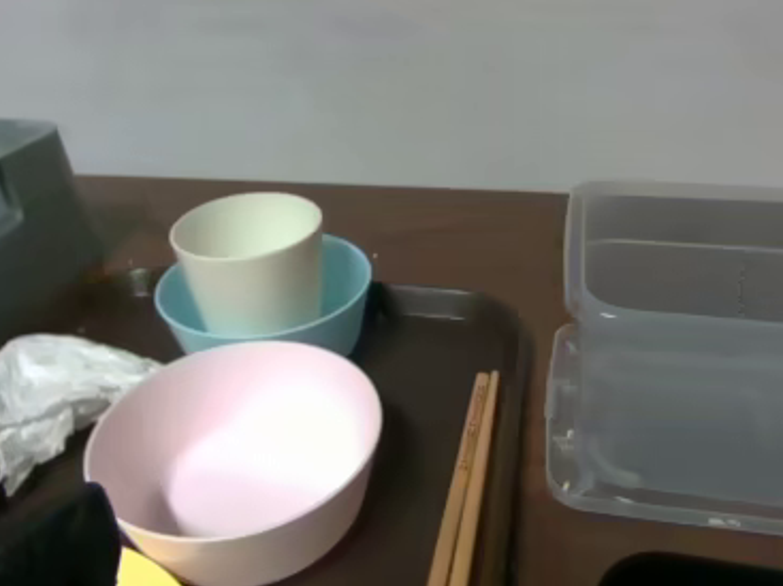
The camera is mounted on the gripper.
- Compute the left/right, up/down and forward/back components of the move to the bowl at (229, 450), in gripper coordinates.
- Left 0.104 metres; down 0.137 metres; forward 0.197 metres
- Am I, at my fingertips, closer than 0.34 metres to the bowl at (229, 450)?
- Yes
